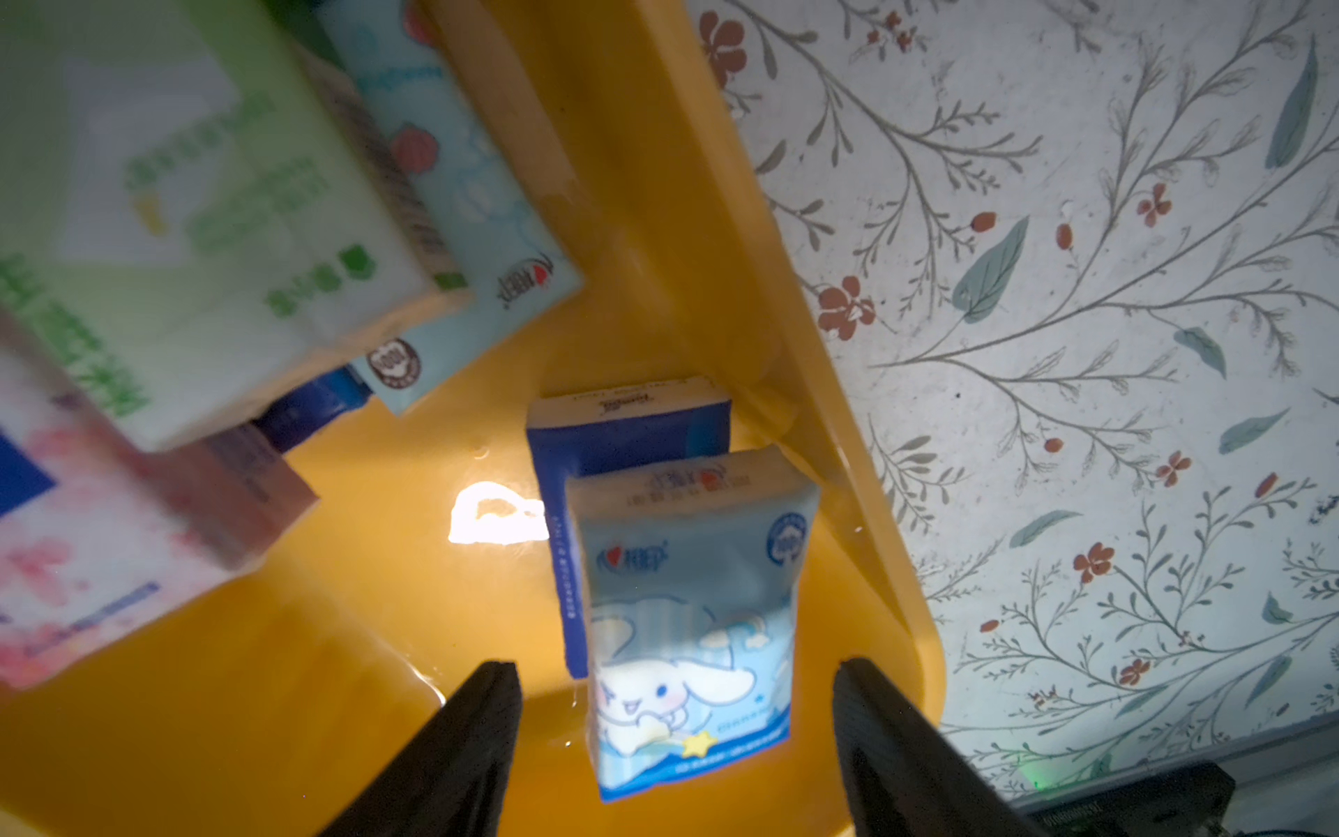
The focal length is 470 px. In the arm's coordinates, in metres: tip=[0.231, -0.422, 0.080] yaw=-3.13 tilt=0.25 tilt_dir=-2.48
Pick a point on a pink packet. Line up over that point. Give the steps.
Pink packet: pixel (127, 530)
Spot straight below the gripper: (666, 672)
Offset right in the image ~ -0.087 m
Offset up in the image ~ 0.039 m
Image right, in the arm's axes = (cos(yaw), sin(yaw)) = (cos(-3.13), sin(-3.13)) = (-1.000, -0.012)
Image up, in the arm's axes = (-sin(yaw), cos(yaw)) = (0.012, -1.000)
Move = offset right * image right + offset up * image up = -0.087 * (-1.000, -0.012) + 0.039 * (0.012, -1.000) = (0.087, -0.038) m
Target = tip + move = (0.231, -0.422) + (0.087, -0.038) = (0.318, -0.460) m
Distance to move = sqrt(0.087**2 + (-0.038)**2) = 0.095 m
Lined up already (within 0.02 m)? 0.095 >= 0.02, so no
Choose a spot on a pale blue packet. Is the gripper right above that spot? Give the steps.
Pale blue packet: pixel (694, 530)
Spot straight below the gripper: (666, 672)
Offset right in the image ~ 0.006 m
Offset up in the image ~ 0.030 m
Image right, in the arm's axes = (cos(yaw), sin(yaw)) = (cos(-3.13), sin(-3.13)) = (-1.000, -0.012)
Image up, in the arm's axes = (-sin(yaw), cos(yaw)) = (0.012, -1.000)
Move = offset right * image right + offset up * image up = 0.006 * (-1.000, -0.012) + 0.030 * (0.012, -1.000) = (-0.006, -0.030) m
Target = tip + move = (0.231, -0.422) + (-0.006, -0.030) = (0.225, -0.452) m
Distance to move = sqrt((-0.006)**2 + (-0.030)**2) = 0.031 m
Lined up (within 0.02 m)? 0.031 >= 0.02, so no
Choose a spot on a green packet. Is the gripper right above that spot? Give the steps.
Green packet: pixel (220, 245)
Spot straight below the gripper: (666, 672)
Offset right in the image ~ -0.060 m
Offset up in the image ~ 0.079 m
Image right, in the arm's axes = (cos(yaw), sin(yaw)) = (cos(-3.13), sin(-3.13)) = (-1.000, -0.012)
Image up, in the arm's axes = (-sin(yaw), cos(yaw)) = (0.012, -1.000)
Move = offset right * image right + offset up * image up = -0.060 * (-1.000, -0.012) + 0.079 * (0.012, -1.000) = (0.061, -0.078) m
Target = tip + move = (0.231, -0.422) + (0.061, -0.078) = (0.292, -0.500) m
Distance to move = sqrt(0.061**2 + (-0.078)**2) = 0.099 m
Lined up (within 0.02 m)? 0.099 >= 0.02, so no
